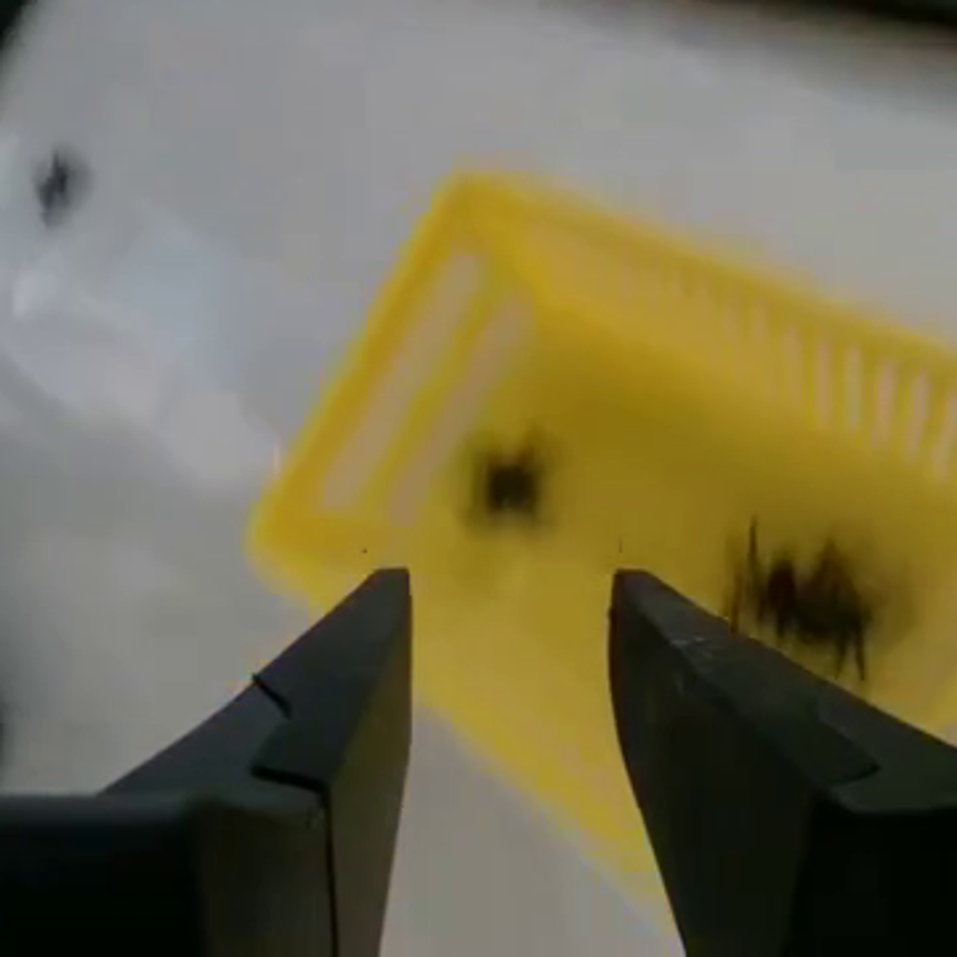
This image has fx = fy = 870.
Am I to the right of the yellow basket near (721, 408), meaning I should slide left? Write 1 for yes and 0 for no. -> 0
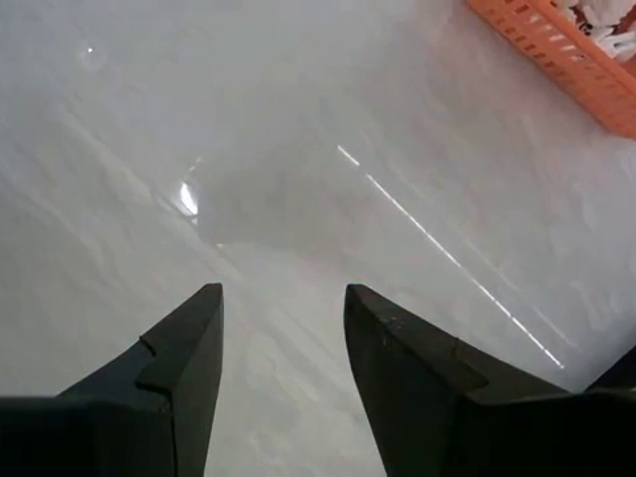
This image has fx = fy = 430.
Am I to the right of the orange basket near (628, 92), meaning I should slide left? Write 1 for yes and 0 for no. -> 0
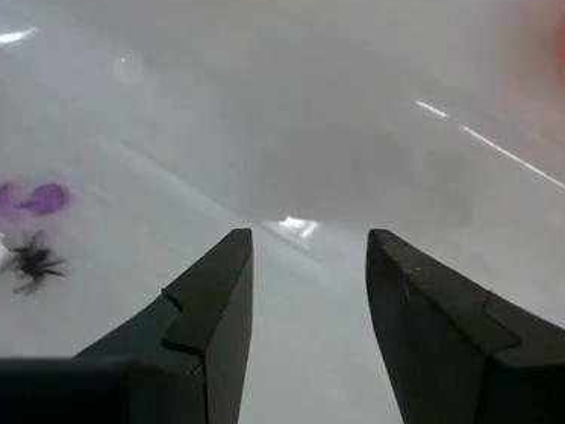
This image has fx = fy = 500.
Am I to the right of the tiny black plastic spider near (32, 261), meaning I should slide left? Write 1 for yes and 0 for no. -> 1
